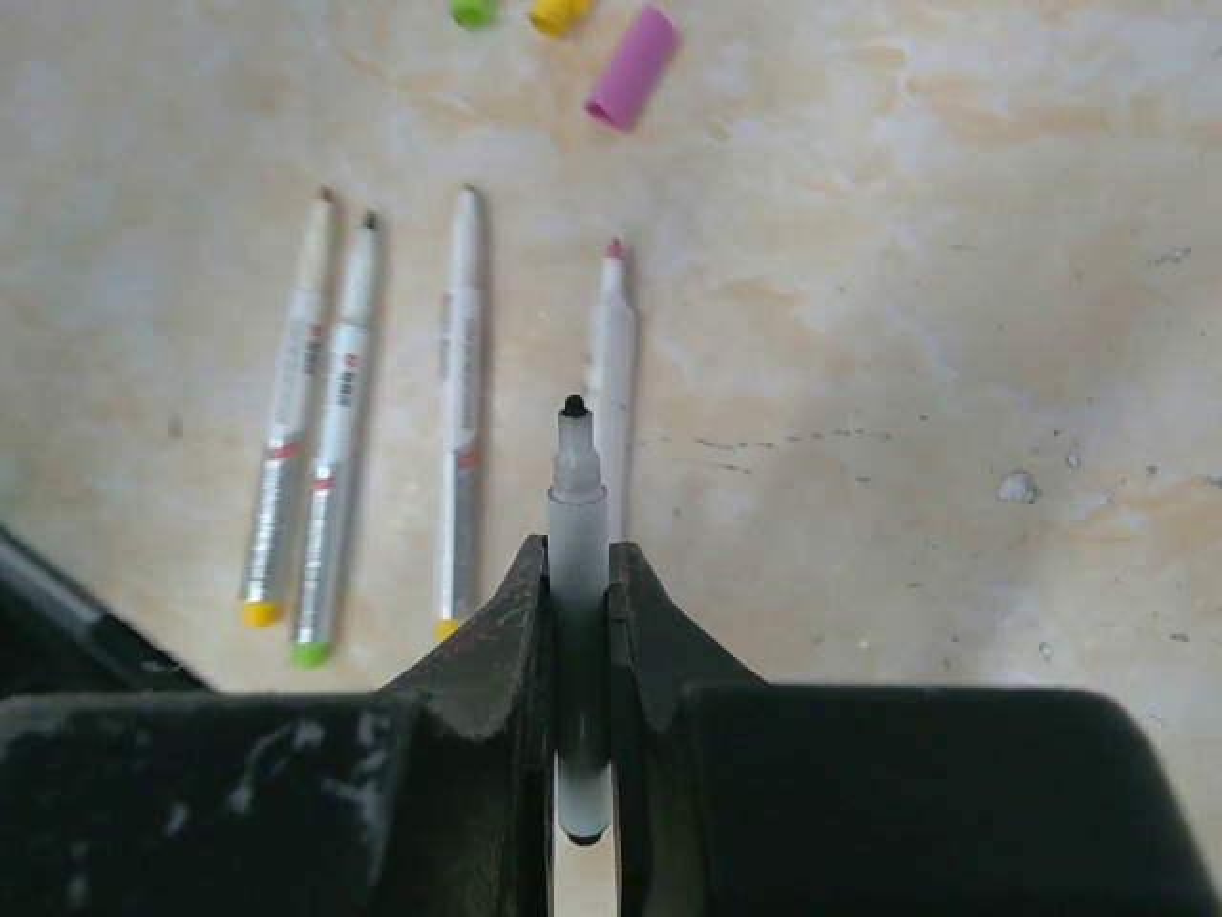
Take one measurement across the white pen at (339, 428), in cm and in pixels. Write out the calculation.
Actual size ≈ 13.4 cm
Edge pixels: (310, 665), (367, 212)
Size in pixels = √((367 − 310)² + (665 − 212)²) = 457 px
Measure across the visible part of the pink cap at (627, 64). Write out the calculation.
Actual size ≈ 1.3 cm
Edge pixels: (612, 56), (656, 79)
Size in pixels = √((656 − 612)² + (79 − 56)²) = 50 px
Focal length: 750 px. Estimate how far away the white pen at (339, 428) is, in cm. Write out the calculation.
Depth = focal length × actual size / size in pixels = 750 × 13.4 / 457 = 22.0 cm
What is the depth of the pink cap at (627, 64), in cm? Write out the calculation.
Depth = focal length × actual size / size in pixels = 750 × 1.3 / 50 = 19.5 cm
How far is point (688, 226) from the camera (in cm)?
20.4
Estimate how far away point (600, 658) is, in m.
0.116
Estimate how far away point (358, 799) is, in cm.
3.3
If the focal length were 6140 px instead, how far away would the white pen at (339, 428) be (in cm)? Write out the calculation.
Depth = focal length × actual size / size in pixels = 6140 × 13.4 / 457 = 180.0 cm
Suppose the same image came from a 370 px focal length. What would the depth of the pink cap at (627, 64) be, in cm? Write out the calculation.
Depth = focal length × actual size / size in pixels = 370 × 1.3 / 50 = 9.6 cm
